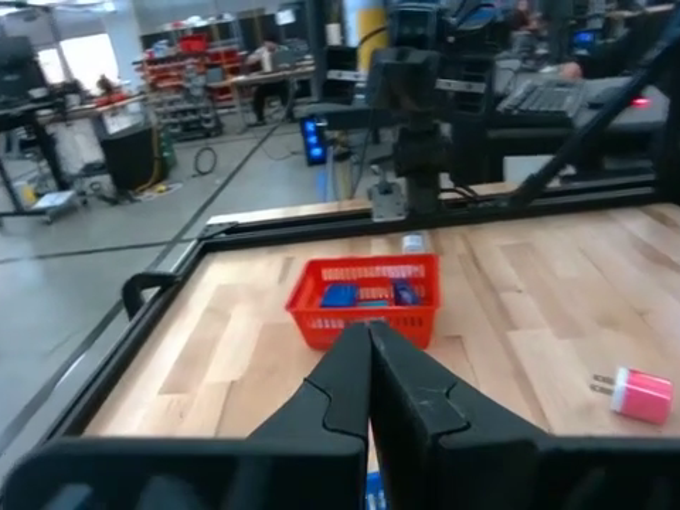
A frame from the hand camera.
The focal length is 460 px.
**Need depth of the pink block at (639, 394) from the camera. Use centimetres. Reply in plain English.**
The pink block at (639, 394) has a depth from the camera of 34.0 cm.

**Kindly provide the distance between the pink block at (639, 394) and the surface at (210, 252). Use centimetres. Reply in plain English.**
In the real scene, the pink block at (639, 394) and the surface at (210, 252) are separated by 59.7 cm, point to point.

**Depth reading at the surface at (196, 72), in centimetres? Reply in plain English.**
The distance from the camera to the surface at (196, 72) is 491.0 cm.

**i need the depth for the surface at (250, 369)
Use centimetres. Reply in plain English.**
The distance from the camera to the surface at (250, 369) comes out to 46.4 cm.

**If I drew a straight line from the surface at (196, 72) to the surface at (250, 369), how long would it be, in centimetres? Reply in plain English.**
The 3D distance between the surface at (196, 72) and the surface at (250, 369) comes to 512.4 cm.

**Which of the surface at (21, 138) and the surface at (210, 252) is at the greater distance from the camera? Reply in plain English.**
Of the surface at (21, 138) and the surface at (210, 252), the one farther from the camera is the surface at (21, 138).

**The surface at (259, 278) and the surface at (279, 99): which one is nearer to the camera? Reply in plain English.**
Of the surface at (279, 99) and the surface at (259, 278), the one nearer the lens is the surface at (259, 278).

